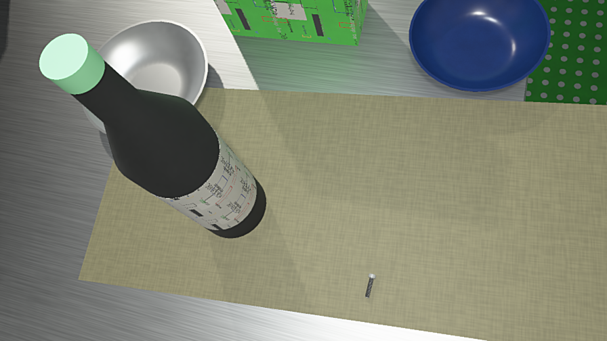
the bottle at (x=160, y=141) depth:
351 mm
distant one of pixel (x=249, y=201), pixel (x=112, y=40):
Pixel (x=112, y=40)
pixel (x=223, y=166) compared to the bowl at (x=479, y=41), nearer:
Pixel (x=223, y=166)
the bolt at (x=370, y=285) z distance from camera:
495 mm
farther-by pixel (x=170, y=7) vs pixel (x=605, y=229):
201 mm
